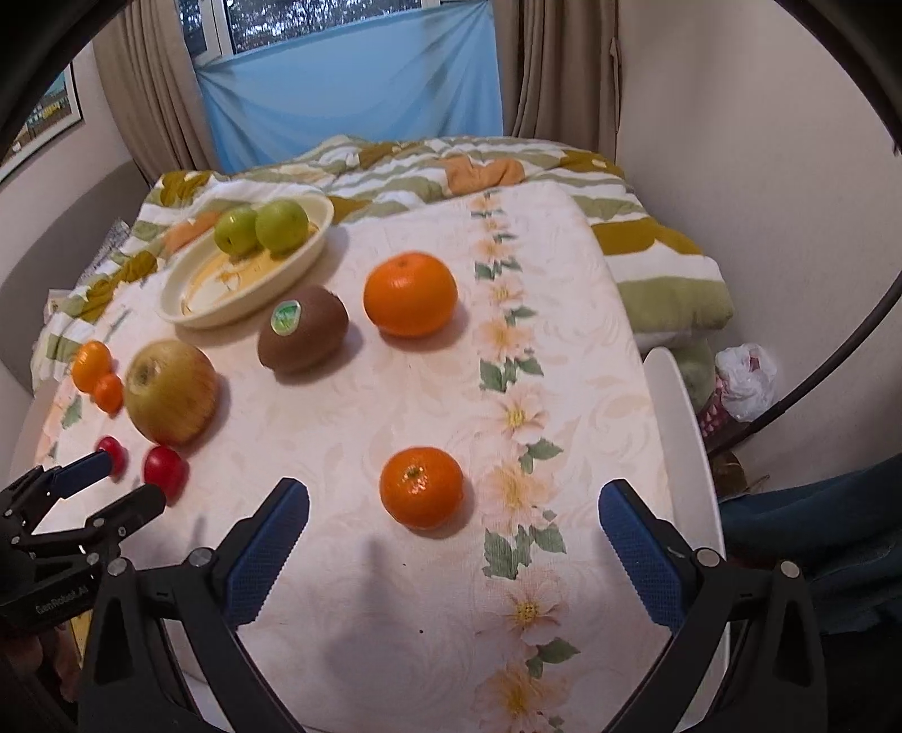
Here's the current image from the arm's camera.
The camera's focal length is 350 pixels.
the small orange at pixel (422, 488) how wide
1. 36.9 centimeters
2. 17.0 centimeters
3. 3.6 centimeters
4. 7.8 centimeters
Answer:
3.
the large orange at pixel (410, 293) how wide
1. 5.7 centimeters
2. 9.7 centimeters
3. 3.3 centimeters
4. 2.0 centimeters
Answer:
1.
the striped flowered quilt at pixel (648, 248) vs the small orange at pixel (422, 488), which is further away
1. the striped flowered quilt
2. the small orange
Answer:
1.
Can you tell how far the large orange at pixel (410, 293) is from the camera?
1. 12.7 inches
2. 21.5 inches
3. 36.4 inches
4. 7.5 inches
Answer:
4.
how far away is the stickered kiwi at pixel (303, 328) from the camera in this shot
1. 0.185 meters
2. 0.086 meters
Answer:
1.
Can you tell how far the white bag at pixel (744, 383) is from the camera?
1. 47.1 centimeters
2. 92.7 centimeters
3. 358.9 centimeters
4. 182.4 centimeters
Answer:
1.
